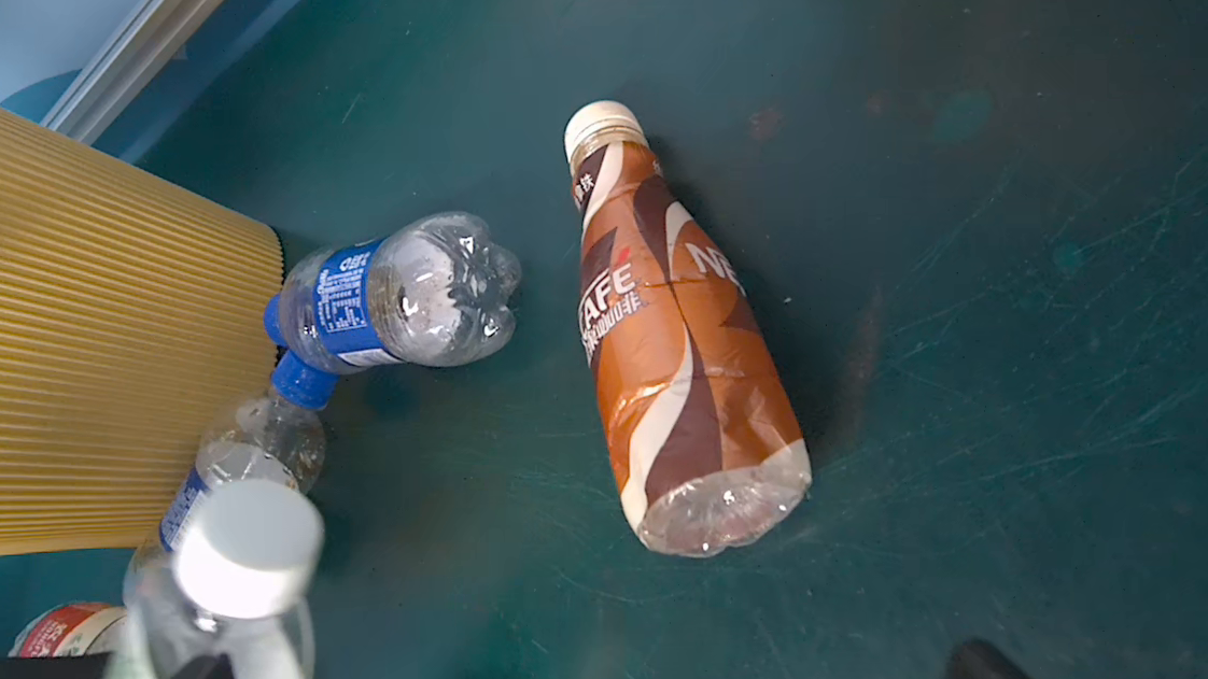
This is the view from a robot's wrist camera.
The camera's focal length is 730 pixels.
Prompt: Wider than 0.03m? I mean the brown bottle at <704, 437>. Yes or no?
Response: yes

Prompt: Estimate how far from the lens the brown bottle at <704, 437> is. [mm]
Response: approx. 195mm

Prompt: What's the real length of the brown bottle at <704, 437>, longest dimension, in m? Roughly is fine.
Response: approx. 0.17m

